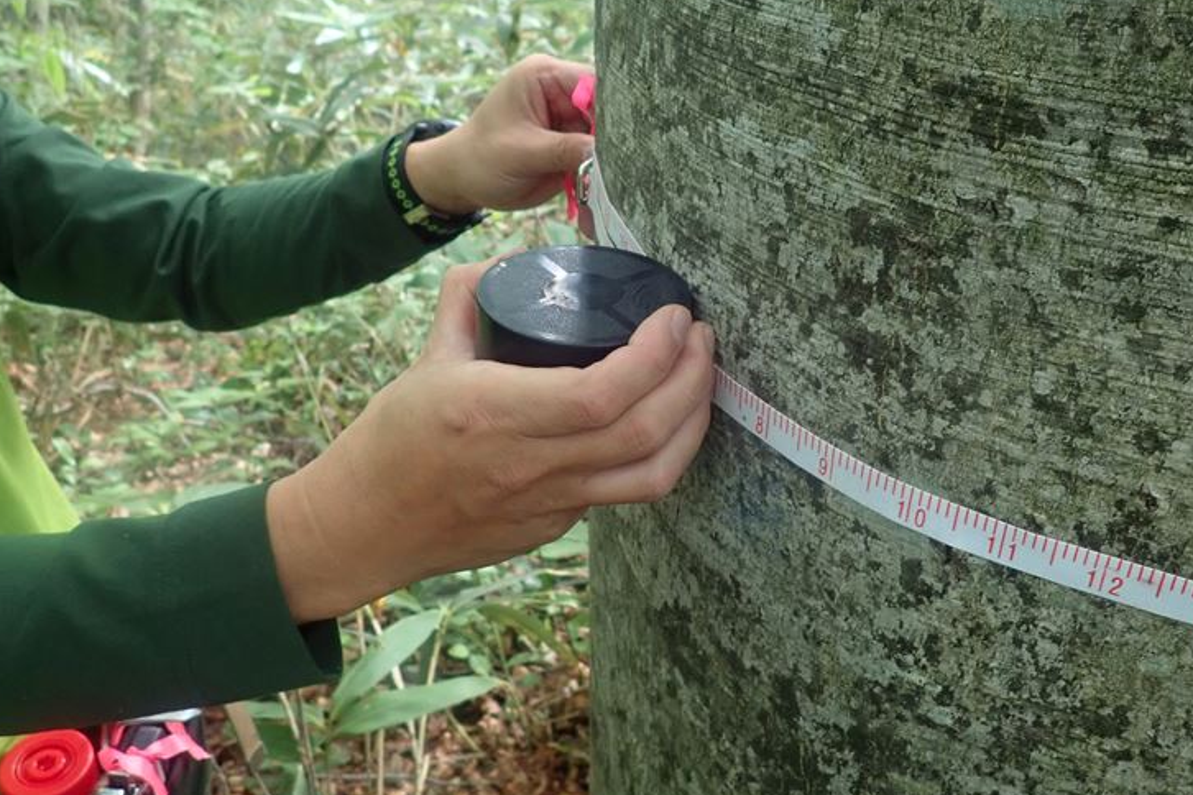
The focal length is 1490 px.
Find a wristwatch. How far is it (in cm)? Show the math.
Location: (408, 189)
Endpoints: (405, 132), (439, 242)
Apparent size = √((439 - 405)² + (242 - 132)²) = 115 px
True size ≈ 5.7 cm
Depth = focal length · true size / apparent size = 1490 · 5.7 / 115 = 73.9 cm
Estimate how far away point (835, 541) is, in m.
0.392
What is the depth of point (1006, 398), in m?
0.352
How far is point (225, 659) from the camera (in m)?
0.460
